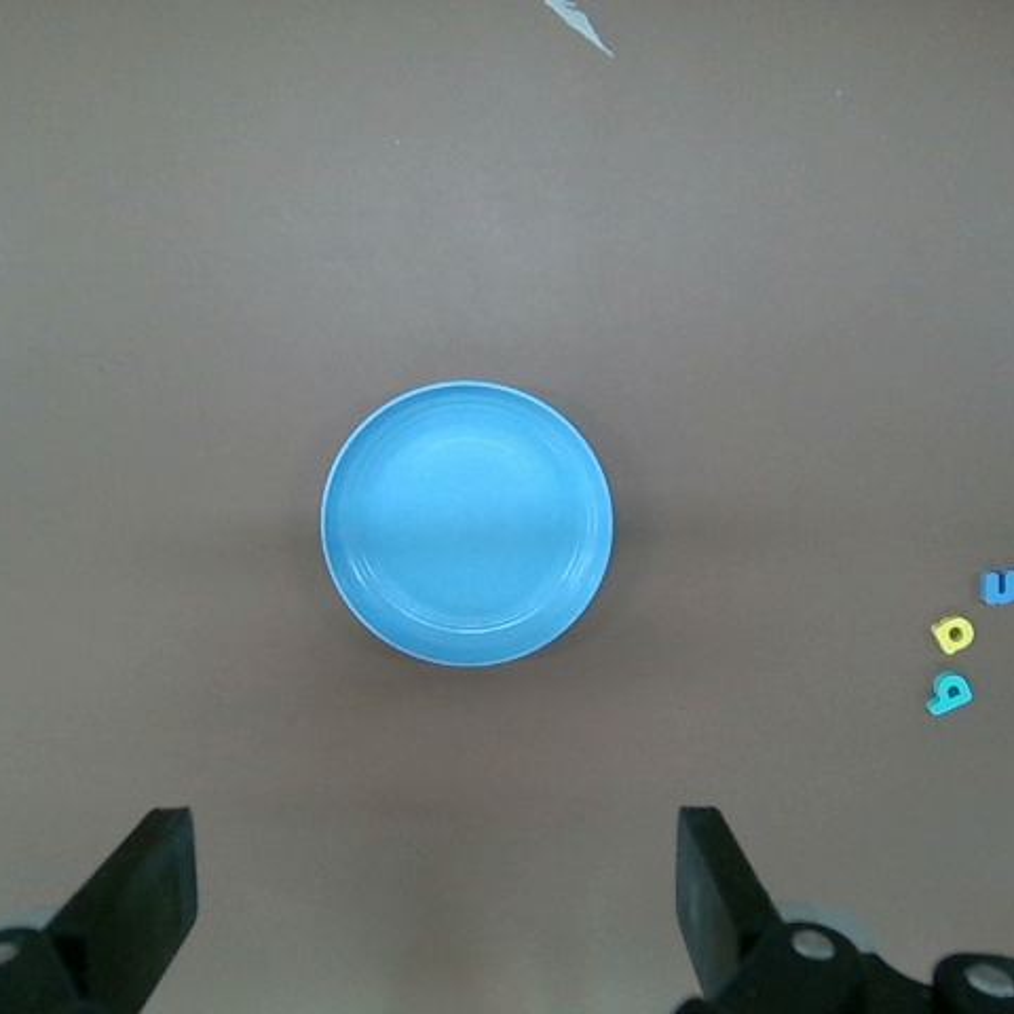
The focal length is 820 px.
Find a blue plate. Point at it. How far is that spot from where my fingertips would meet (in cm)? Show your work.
Where the fingertips would meet: at (438, 825), depth ≈ 16.4 cm
Blue plate: at (467, 524), depth ≈ 57.3 cm
Ahead = object depth - fingertip depth = 57.3 - 16.4 = 40.9 cm
Right of the fingertips ≈ -0.5 cm
Down from the fingertips ≈ -5.6 cm
Distance = √(ahead² + right² + down²) = √(40.9² + (-0.5)² + (-5.6)²) = 41.3 cm
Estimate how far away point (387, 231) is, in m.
0.54
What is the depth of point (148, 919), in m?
0.13
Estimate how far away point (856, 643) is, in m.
0.59
